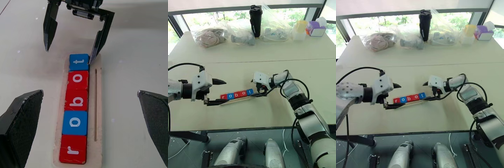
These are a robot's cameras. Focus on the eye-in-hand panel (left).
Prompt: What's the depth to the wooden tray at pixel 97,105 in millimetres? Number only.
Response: 190

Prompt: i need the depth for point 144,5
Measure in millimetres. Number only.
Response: 282

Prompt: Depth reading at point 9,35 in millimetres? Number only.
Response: 277

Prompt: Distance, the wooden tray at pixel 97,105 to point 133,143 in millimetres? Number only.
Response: 63

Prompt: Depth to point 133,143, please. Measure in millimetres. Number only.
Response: 169

